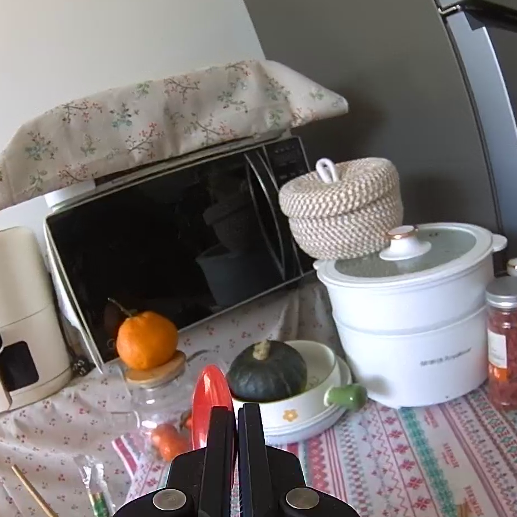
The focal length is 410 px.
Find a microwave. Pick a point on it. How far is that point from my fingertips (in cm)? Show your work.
Where the fingertips would meet: pixel (238, 417), depth ≈ 12.9 cm
Microwave: pixel (187, 240), depth ≈ 64.9 cm
Forward = object depth − fingertip depth = 64.9 − 12.9 = 52.0 cm
Right of the fingertips ≈ -7.6 cm
Down from the fingertips ≈ -13.8 cm
Straight-line distance = √(forward² + right² + down²) = √(52.0² + (-7.6)² + (-13.8)²) = 54.3 cm
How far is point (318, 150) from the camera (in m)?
0.863
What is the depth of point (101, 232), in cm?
58.3
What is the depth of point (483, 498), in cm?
30.9
